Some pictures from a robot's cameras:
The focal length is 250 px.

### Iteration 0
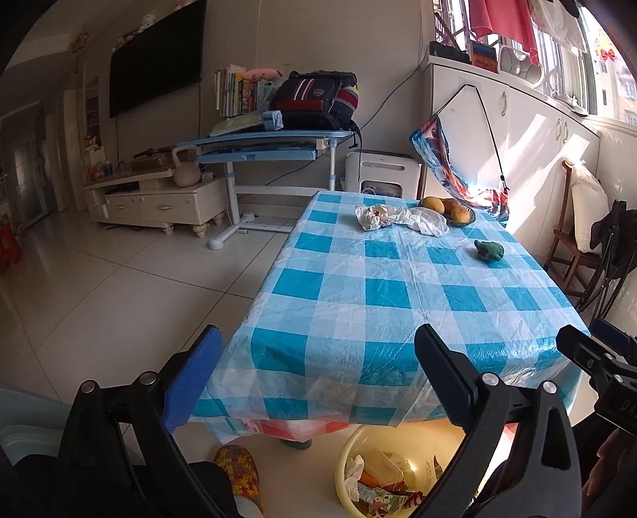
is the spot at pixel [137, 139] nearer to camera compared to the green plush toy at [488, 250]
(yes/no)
no

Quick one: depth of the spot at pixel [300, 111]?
81.1 centimetres


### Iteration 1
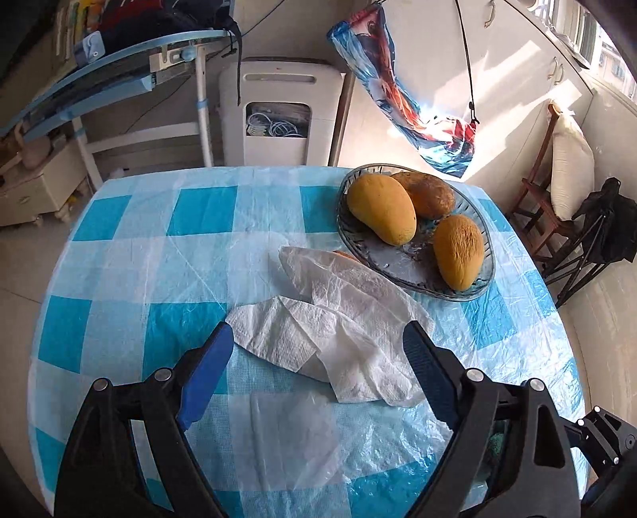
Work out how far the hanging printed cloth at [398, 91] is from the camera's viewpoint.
51.6 centimetres

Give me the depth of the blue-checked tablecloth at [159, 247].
15.4 centimetres

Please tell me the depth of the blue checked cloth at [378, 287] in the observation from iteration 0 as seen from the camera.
30.1 centimetres

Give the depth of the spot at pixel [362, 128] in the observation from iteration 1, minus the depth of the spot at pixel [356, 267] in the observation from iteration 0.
32.8 centimetres

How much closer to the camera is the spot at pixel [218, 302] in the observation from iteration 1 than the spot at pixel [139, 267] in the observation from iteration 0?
95.4 centimetres

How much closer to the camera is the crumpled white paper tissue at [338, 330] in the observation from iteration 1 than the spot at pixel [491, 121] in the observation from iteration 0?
65.3 centimetres

